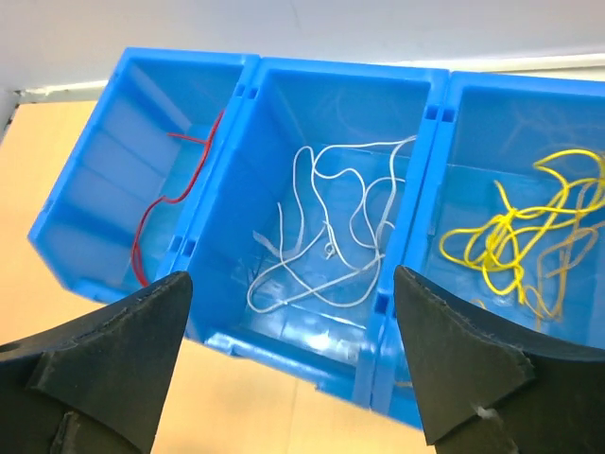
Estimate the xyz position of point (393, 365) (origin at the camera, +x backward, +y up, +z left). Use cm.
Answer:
(-21.0, -7.7, -5.0)

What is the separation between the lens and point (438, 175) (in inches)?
9.39

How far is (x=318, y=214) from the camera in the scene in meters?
0.372

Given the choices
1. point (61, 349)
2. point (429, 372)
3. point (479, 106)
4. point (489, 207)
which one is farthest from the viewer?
point (489, 207)

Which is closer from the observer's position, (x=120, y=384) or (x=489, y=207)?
(x=120, y=384)

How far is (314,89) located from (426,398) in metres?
0.263

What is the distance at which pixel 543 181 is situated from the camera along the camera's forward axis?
0.320 metres

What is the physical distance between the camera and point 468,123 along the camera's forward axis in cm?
28.6

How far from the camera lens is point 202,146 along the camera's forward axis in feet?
1.443

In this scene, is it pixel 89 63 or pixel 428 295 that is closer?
pixel 428 295

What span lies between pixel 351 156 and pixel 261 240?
125mm

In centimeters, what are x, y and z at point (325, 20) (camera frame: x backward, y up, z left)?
(-38.1, 21.5, -2.2)

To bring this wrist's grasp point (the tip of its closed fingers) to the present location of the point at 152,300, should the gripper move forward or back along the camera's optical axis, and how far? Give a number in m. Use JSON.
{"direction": "back", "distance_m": 0.038}

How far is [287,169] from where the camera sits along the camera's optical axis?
0.383 metres

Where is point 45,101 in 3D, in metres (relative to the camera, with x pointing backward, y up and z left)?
(-0.561, 0.195, 0.393)

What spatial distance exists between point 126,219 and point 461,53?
1.302ft

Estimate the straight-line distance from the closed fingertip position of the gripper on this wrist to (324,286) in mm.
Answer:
198

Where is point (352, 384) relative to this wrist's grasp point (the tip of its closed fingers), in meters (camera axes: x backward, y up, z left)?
(-0.113, -0.090, -0.039)

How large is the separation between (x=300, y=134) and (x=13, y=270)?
39.1 centimetres

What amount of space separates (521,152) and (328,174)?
0.172 m

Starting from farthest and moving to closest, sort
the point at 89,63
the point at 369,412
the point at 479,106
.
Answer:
the point at 89,63, the point at 369,412, the point at 479,106

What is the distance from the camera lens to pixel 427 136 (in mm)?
250

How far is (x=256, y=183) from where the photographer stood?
1.083 ft

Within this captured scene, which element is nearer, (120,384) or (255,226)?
(120,384)

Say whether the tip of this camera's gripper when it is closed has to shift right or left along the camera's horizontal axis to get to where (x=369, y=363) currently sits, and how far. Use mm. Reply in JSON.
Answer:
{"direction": "right", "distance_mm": 43}

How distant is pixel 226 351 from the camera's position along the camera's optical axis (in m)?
0.296

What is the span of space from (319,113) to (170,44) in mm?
244
